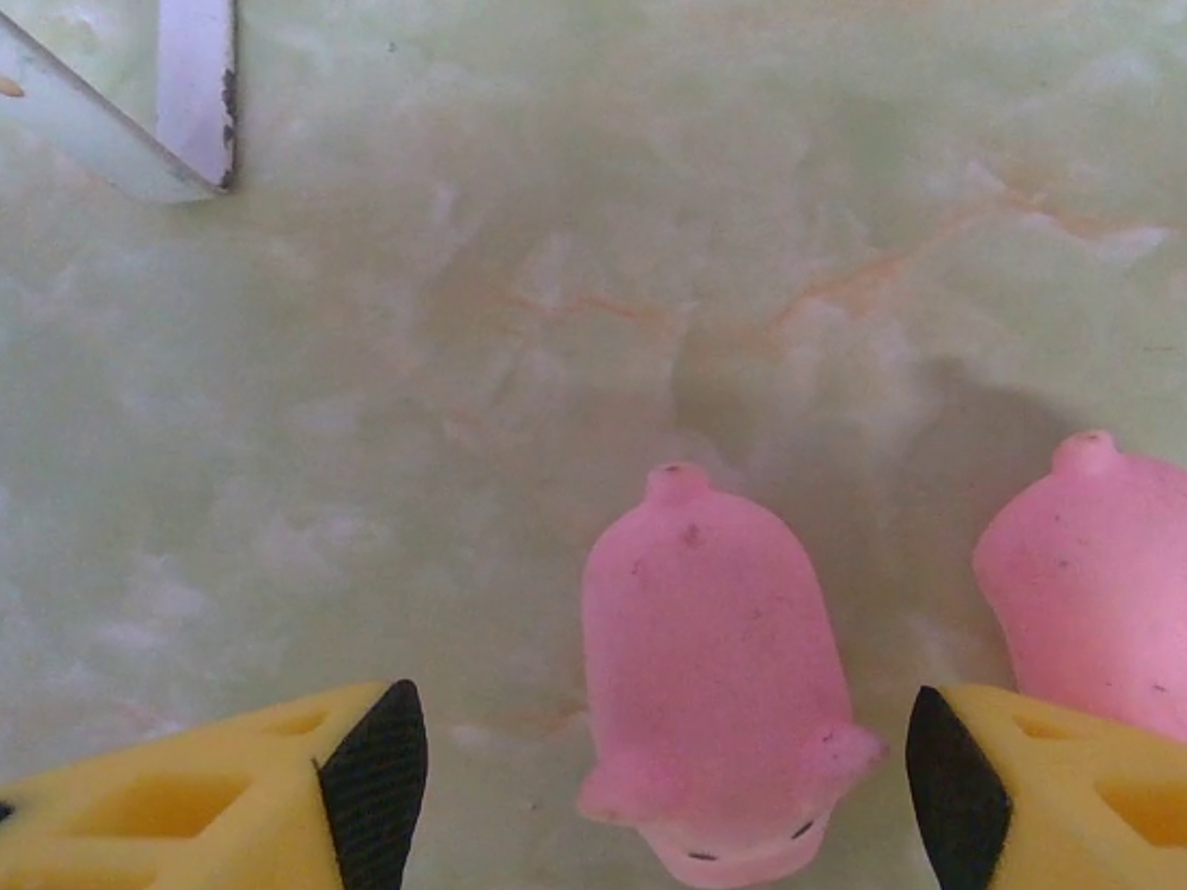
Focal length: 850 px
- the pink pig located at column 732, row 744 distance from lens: 9.0 cm
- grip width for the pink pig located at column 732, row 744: 3.6 cm
